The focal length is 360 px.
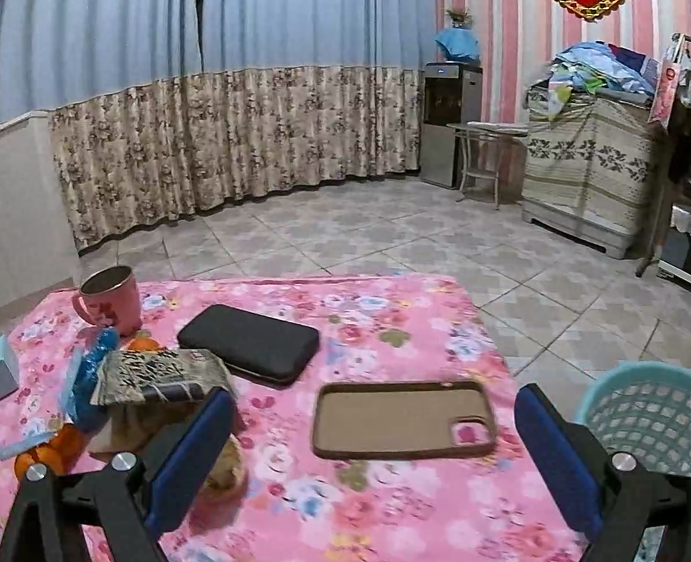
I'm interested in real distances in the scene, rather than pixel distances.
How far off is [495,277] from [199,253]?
4.719 feet

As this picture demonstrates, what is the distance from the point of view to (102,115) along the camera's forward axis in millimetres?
1634

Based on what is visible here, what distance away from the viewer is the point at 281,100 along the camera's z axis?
2.25 m

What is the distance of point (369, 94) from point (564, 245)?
1815mm

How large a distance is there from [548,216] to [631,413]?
1.91m

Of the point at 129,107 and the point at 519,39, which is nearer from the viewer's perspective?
the point at 129,107

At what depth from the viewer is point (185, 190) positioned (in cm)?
213.5

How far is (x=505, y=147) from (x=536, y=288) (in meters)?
1.37

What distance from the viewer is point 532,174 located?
1.88 meters

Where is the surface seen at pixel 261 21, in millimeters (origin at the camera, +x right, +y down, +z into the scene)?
(-596, -1733, 1892)

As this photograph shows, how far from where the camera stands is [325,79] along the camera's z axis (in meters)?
2.32

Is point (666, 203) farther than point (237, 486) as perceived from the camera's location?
Yes

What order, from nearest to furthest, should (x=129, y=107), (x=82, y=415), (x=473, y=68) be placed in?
(x=82, y=415) → (x=129, y=107) → (x=473, y=68)

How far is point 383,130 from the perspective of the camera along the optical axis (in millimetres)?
2712

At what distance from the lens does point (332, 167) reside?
8.822ft

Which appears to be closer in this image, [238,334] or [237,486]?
[237,486]

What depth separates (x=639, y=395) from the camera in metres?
0.27

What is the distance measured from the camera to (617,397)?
0.876 feet

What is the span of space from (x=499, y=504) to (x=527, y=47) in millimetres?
2818

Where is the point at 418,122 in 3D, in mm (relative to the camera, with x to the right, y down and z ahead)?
(604, -1350, 2797)

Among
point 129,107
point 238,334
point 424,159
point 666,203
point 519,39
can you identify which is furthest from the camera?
point 424,159

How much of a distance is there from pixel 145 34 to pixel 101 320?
85.05 inches

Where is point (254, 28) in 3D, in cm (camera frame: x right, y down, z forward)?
(-63.5, -167.2, 189.3)
